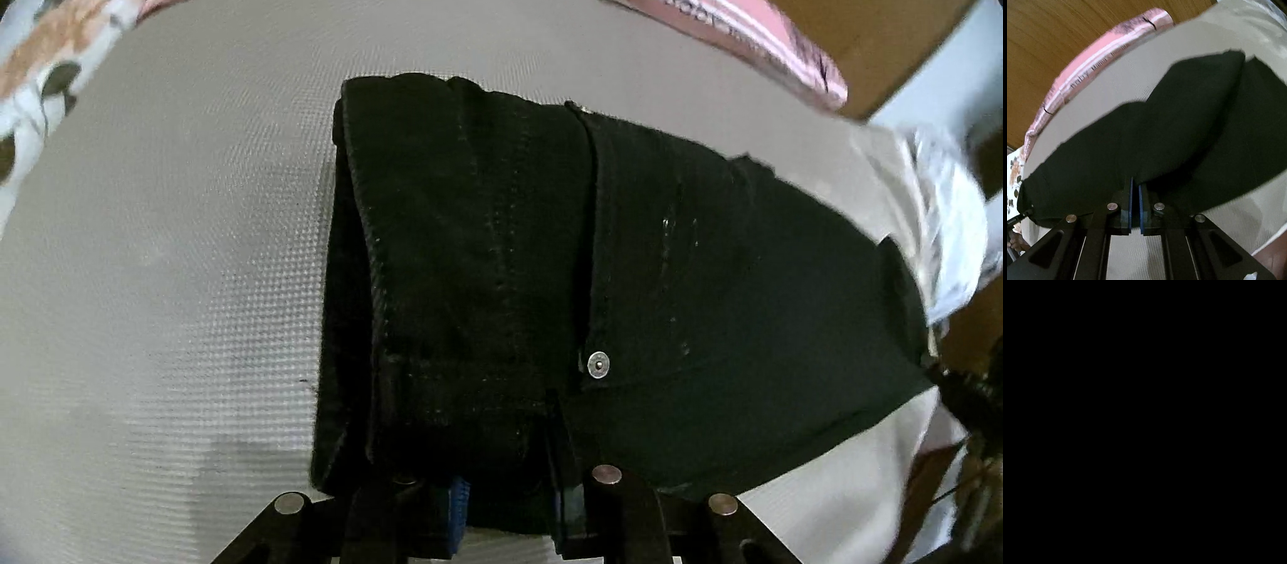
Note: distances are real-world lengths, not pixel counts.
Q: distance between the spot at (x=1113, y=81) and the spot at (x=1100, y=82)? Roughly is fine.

The 3D distance between the spot at (x=1113, y=81) and the spot at (x=1100, y=82) comes to 3 inches.

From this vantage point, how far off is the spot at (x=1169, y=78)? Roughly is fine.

The camera is separated from the spot at (x=1169, y=78) by 8 inches.

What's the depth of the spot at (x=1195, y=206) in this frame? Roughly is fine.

The estimated depth of the spot at (x=1195, y=206) from the camera is 5 inches.

